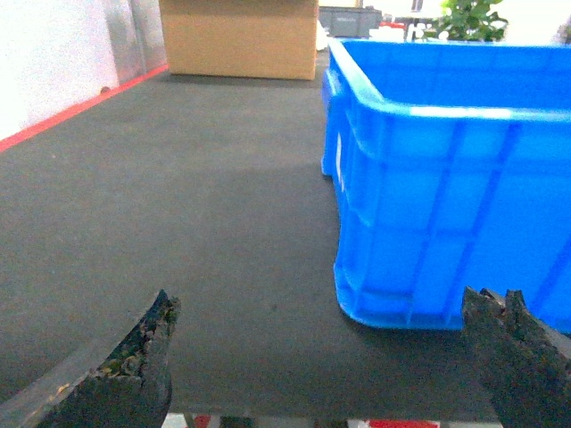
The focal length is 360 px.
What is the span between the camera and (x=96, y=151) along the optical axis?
571 mm

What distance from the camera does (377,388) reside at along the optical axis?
239 mm

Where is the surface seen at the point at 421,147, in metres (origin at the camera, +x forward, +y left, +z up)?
(0.193, -0.069, 0.040)

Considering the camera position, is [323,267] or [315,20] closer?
[323,267]

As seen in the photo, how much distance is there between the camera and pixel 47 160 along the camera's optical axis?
0.531m

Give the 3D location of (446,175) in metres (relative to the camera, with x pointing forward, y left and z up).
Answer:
(0.201, -0.086, 0.027)

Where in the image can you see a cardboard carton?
(239, 37)

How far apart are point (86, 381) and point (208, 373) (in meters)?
0.197

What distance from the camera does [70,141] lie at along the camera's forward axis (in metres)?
0.605

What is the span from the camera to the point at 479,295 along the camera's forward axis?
0.323 ft

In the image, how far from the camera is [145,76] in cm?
113.5

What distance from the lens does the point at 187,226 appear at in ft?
1.265

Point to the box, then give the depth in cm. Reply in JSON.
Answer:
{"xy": [445, 178], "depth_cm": 20.3}

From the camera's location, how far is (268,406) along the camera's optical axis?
233 millimetres

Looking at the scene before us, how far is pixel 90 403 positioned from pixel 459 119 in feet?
0.610

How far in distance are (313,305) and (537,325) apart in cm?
22.0

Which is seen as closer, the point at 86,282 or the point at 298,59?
the point at 86,282

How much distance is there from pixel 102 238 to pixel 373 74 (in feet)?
1.237

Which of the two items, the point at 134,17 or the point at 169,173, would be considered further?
the point at 134,17
